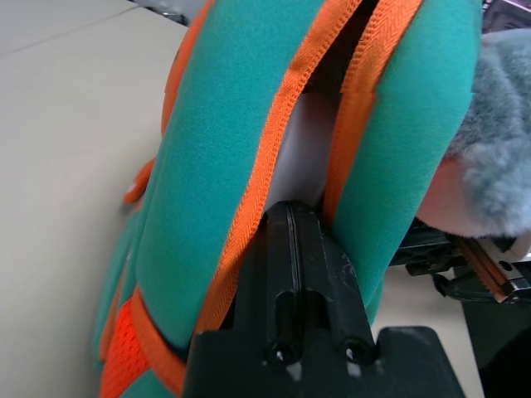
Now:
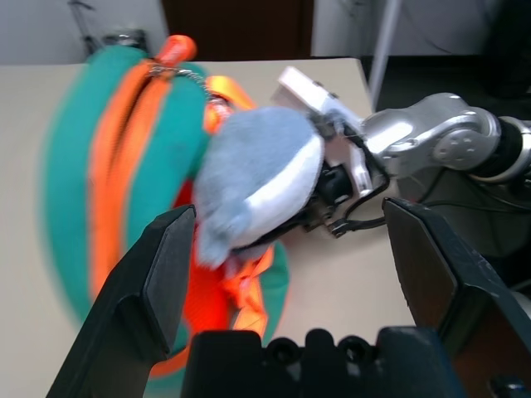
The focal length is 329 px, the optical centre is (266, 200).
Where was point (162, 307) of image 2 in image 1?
on the gripper
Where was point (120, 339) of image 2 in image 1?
on the gripper
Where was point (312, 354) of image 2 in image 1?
on the gripper
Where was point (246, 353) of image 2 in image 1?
on the gripper
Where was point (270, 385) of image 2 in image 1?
on the gripper
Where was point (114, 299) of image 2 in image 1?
on the gripper
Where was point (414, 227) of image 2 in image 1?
on the gripper
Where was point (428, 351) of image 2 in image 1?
on the gripper
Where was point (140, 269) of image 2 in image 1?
on the gripper
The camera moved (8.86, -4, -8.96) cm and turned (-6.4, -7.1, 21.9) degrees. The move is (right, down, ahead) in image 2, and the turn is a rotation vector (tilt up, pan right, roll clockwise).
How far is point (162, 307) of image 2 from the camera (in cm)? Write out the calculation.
In image 1: it moves with the camera, so can't triangulate
Depth by eye: about 8.8 cm
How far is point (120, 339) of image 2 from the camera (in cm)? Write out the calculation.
In image 1: it moves with the camera, so can't triangulate
Depth by eye: about 7.5 cm
